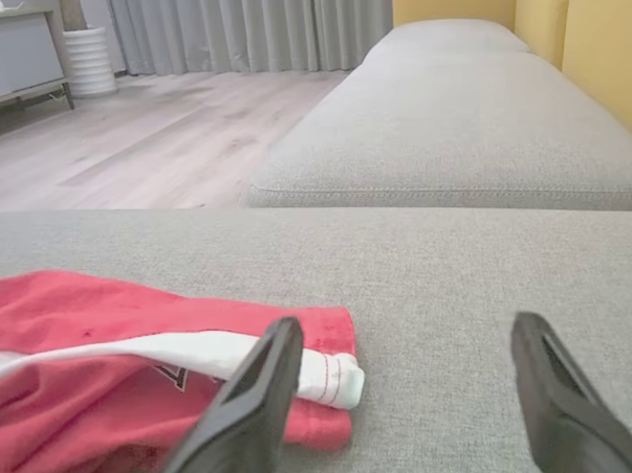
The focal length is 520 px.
Input: What's the extra depth of the spot at pixel 286,44 beyond the spot at pixel 186,119? No need to be exact. Say it as you would aloud.
Output: one hundred eighteen centimetres
Input: What's the extra depth of the spot at pixel 58,345 beyond the garment at 41,374? No need to be exact. Say it as you would aloud.
Output: three centimetres
Input: What's the extra depth of the spot at pixel 73,53 beyond the spot at pixel 438,77? No need to be exact. Say it as you would aloud.
Output: two hundred sixteen centimetres
Input: I'd like the distance from the camera to the spot at pixel 235,44. No need to be exact. Say it as you would aloud.
Output: three hundred eighty-eight centimetres
Input: Please tell me the depth of the spot at pixel 161,39 as seen from the camera. No need to be exact. Say it as you would aloud.
Output: three hundred ninety-nine centimetres
Input: Between the garment at 41,374 and the spot at pixel 438,77, how far is it? No need to be exact. Say it as you would aloud.
Output: one hundred one centimetres
